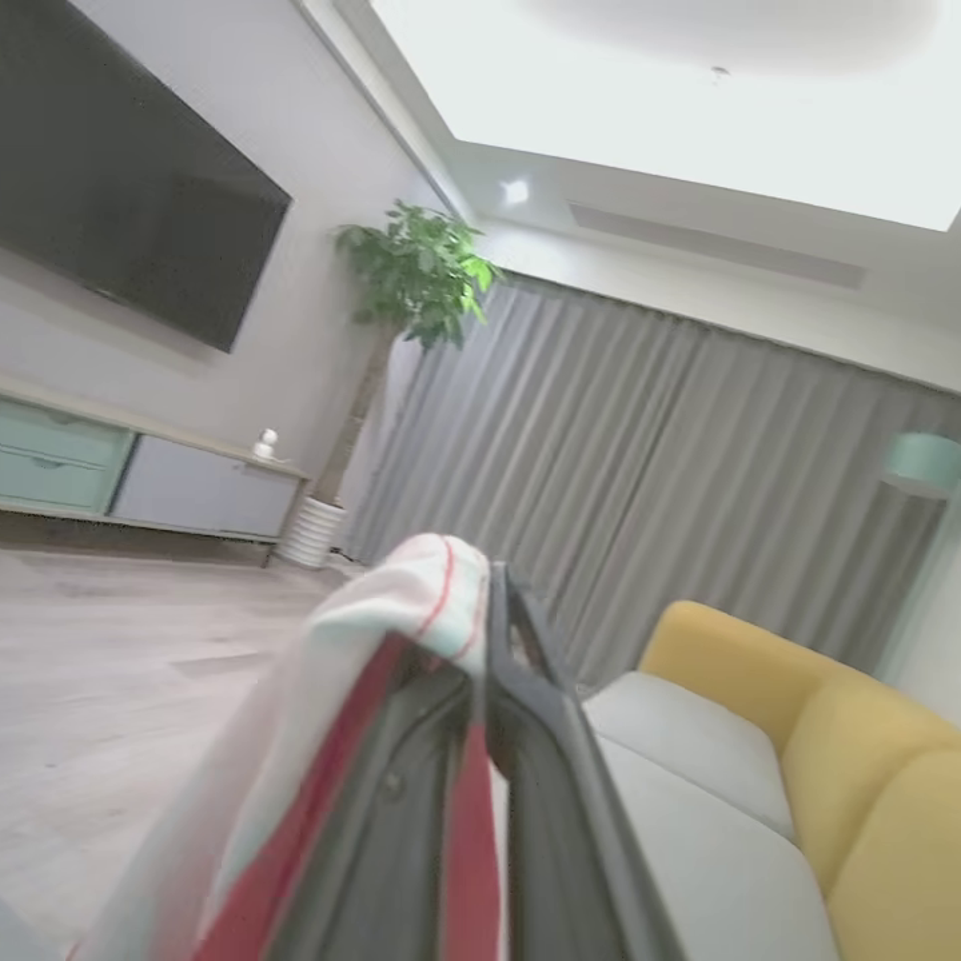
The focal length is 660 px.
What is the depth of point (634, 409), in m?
3.673
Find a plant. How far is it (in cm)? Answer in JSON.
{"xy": [421, 268], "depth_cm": 319.3}
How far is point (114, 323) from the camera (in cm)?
234.8
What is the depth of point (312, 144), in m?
2.773
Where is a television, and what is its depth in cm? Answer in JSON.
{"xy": [76, 164], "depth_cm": 195.8}
